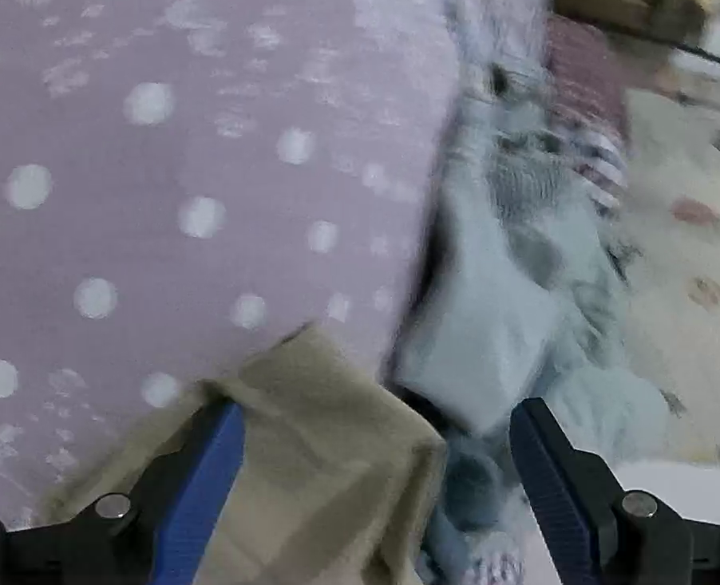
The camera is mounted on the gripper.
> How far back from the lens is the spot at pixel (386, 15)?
13.8 cm.
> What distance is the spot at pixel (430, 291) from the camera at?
23.5 cm.
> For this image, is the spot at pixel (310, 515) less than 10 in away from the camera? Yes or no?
Yes.
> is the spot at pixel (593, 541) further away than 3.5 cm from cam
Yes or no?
Yes.
